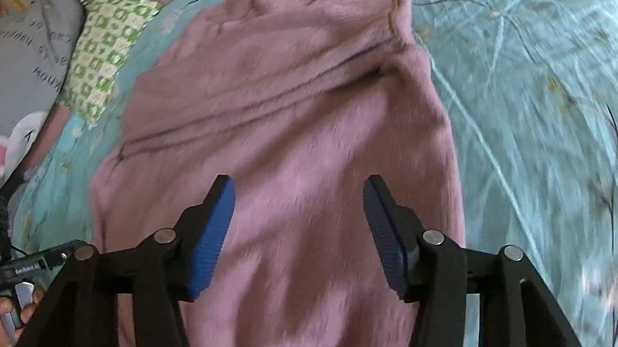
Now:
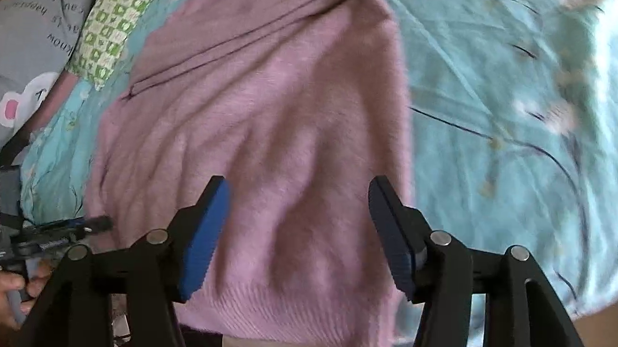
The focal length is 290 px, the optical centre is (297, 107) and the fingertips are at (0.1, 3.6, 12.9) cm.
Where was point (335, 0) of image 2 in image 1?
[363, 70]
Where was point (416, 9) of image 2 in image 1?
[473, 104]
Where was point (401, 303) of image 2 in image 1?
out of view
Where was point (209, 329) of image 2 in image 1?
out of view
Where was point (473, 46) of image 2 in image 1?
[547, 185]
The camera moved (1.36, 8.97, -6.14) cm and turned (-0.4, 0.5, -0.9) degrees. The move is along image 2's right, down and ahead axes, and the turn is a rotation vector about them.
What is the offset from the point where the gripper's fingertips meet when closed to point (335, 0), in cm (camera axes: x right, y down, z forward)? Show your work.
Same point in image 1: (363, 70)
Lens distortion: too large to triangulate
Depth by eye ≈ 30.1 cm
Right of the camera ≈ 4.1 cm
Down from the camera ≈ -11.8 cm
Offset = (right, down, depth) − fingertips = (4.1, -11.8, 30.1) − (0.1, 3.6, 12.9) = (4.0, -15.4, 17.2) cm
Would the fingertips close on that exact spot? no
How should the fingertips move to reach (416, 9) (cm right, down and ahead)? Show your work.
Same point in image 1: (473, 104)
Lens distortion: too large to triangulate
Depth by eye ≈ 24.6 cm
Right of the camera ≈ 11.3 cm
Down from the camera ≈ -9.2 cm
Offset = (right, down, depth) − fingertips = (11.3, -9.2, 24.6) − (0.1, 3.6, 12.9) = (11.2, -12.8, 11.7) cm
Would the fingertips close on that exact spot? no
